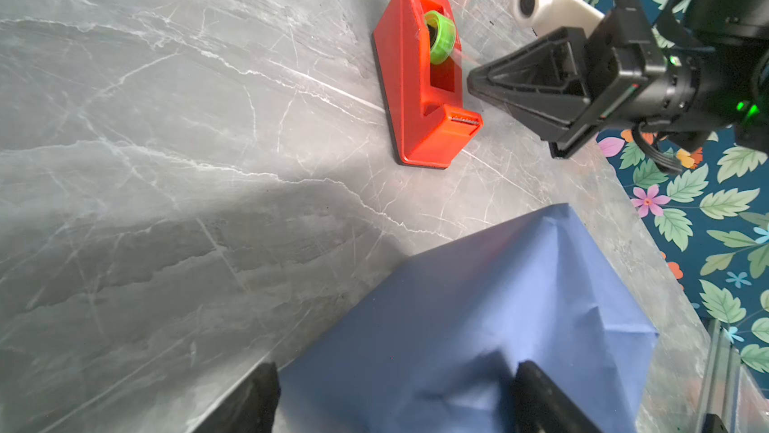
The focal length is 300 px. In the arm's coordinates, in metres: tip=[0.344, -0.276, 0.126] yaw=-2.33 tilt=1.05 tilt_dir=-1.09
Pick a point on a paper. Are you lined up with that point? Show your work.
Paper: at (450, 332)
Where the gripper would land if lowered straight down: (395, 381)
Gap right in the image: about 0.012 m
Gap up in the image: about 0.013 m
Image right, in the arm's axes = (cos(yaw), sin(yaw)) = (cos(-2.33), sin(-2.33)) = (-0.688, -0.725)
Image up, in the arm's axes = (-sin(yaw), cos(yaw)) = (0.725, -0.688)
Move = gap right * image right + gap up * image up = 0.012 * (-0.688, -0.725) + 0.013 * (0.725, -0.688) = (0.001, -0.018) m
New position = tip + move = (0.344, -0.276) + (0.001, -0.018) = (0.345, -0.294) m
Distance to move = sqrt(0.001^2 + (-0.018)^2) = 0.018 m
Lined up (within 0.02 m)? 0.018 < 0.02, so yes
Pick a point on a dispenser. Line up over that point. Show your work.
Dispenser: at (418, 88)
Where the gripper would land if lowered straight down: (395, 381)
Gap right in the image: about 0.057 m
Gap up in the image: about 0.211 m
Image right, in the arm's axes = (cos(yaw), sin(yaw)) = (cos(-2.33), sin(-2.33)) = (-0.688, -0.725)
Image up, in the arm's axes = (-sin(yaw), cos(yaw)) = (0.725, -0.688)
Move = gap right * image right + gap up * image up = 0.057 * (-0.688, -0.725) + 0.211 * (0.725, -0.688) = (0.114, -0.186) m
New position = tip + move = (0.344, -0.276) + (0.114, -0.186) = (0.458, -0.462) m
Distance to move = sqrt(0.114^2 + (-0.186)^2) = 0.218 m
Lined up to begin with (within 0.02 m)? 0.218 >= 0.02, so no
